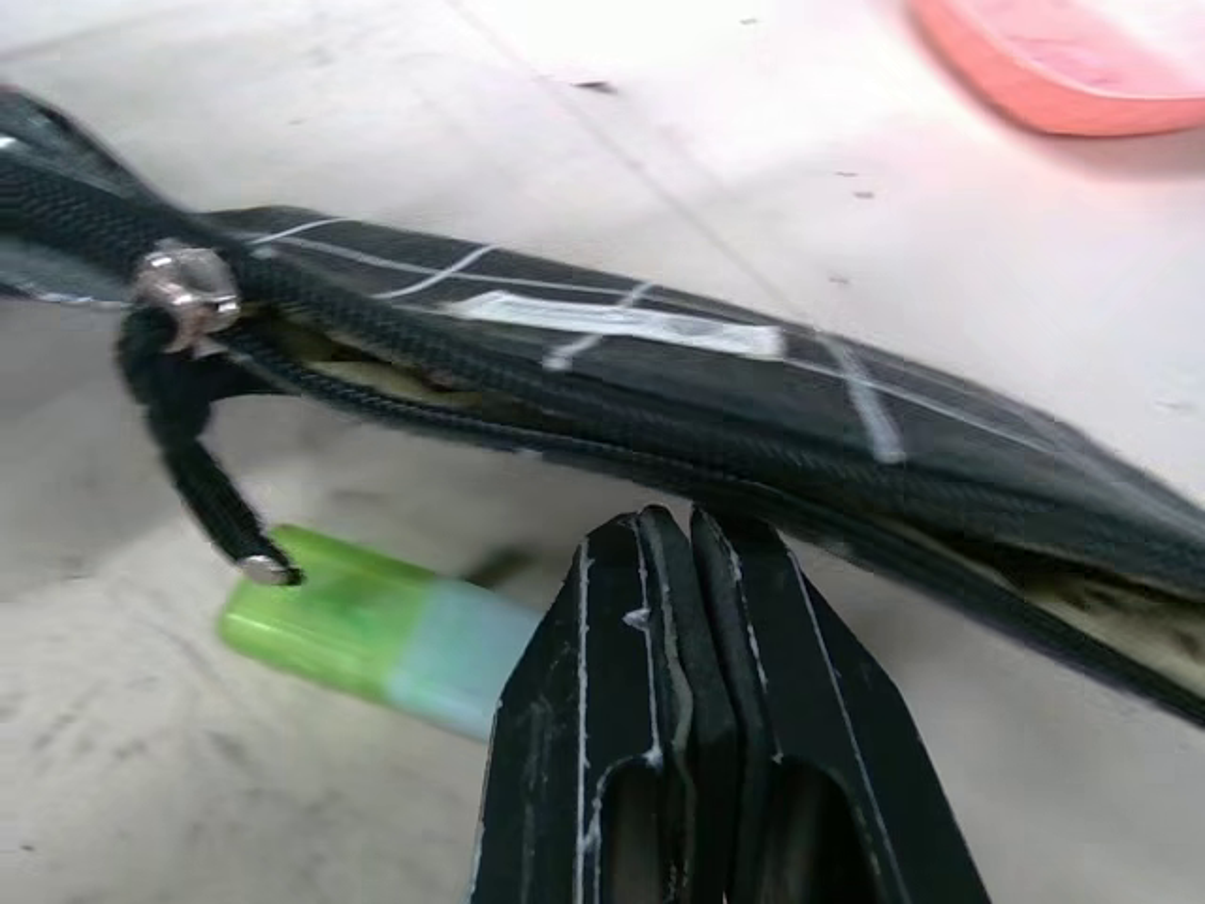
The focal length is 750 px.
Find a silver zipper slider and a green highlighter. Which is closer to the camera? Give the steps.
Silver zipper slider: at (185, 281), depth ≈ 7.5 cm
Green highlighter: at (379, 629), depth ≈ 13.3 cm
Depths: 7.5 < 13.3
Answer: silver zipper slider
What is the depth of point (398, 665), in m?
0.130
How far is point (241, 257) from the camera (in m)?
0.078
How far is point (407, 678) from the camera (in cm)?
12.9
